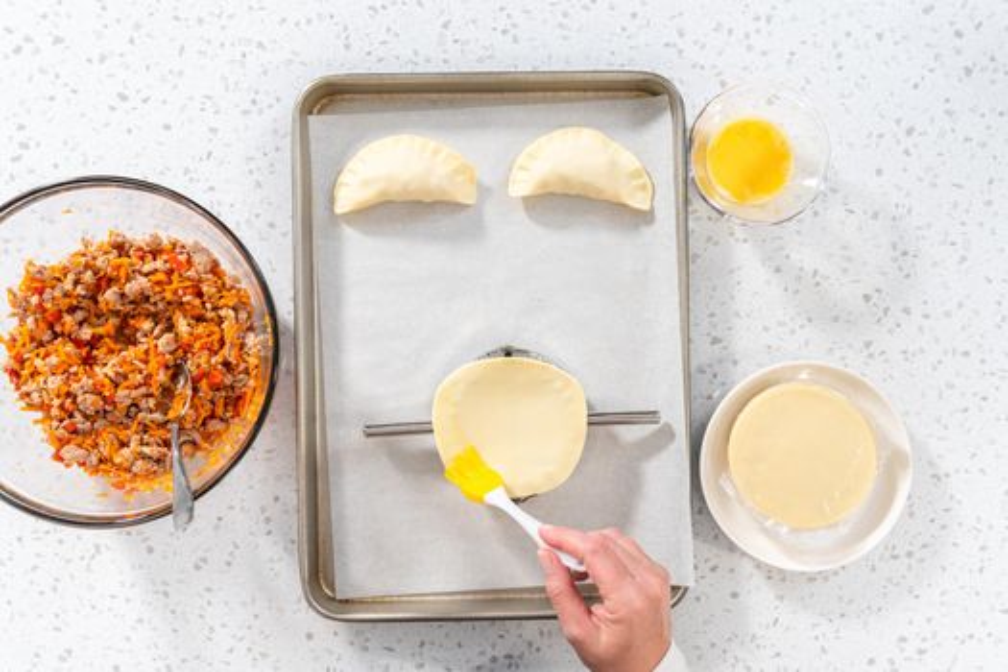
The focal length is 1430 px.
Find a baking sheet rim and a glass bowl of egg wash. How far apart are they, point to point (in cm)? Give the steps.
Baking sheet rim: pixel (308, 333), depth ~ 116.1 cm
Glass bowl of egg wash: pixel (759, 154), depth ~ 120.5 cm
Offset across the image ~ 40.4 cm
Depth offset = 120.5 - 116.1 = 4.4 cm
Total distance = sqrt(offset across the image**2 + depth offset**2) = sqrt(40.4**2 + 4.4**2) = 40.6 cm
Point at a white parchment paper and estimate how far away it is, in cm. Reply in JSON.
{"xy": [479, 308], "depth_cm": 117.8}
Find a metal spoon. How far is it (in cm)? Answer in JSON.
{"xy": [177, 452], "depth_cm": 109.3}
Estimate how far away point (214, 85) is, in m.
1.206
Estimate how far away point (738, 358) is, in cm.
122.5
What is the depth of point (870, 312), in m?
1.238
